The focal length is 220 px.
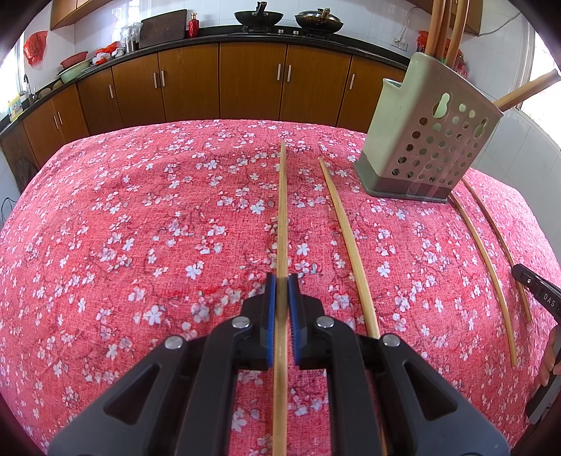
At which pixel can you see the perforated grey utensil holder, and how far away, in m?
(431, 140), 0.144 m

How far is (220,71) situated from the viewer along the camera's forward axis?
972mm

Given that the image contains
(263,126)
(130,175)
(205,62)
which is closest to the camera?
(130,175)

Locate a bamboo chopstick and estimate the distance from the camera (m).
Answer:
(282, 210), 0.158 m

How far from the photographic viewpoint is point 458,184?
0.251 meters

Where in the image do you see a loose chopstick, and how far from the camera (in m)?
(353, 248), 0.147 m

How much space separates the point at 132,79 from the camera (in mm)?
882

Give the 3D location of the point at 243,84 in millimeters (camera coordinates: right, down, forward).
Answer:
(-210, -855, 1052)

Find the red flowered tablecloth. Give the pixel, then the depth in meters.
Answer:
(122, 228), 0.140 meters

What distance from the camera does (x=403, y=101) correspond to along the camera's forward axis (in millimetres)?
128

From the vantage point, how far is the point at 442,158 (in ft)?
0.524

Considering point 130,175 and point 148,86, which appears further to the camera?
point 148,86

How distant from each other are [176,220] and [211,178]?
0.056 m

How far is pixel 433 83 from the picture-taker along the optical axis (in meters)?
0.099

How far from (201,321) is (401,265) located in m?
0.145

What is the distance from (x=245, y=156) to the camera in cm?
20.9

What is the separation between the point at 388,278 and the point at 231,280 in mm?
108

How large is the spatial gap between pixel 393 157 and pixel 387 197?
48mm

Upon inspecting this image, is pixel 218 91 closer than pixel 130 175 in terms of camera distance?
No

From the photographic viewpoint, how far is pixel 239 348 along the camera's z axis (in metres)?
0.069

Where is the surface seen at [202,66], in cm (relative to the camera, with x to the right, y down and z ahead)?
(-44.7, -94.1, 93.0)
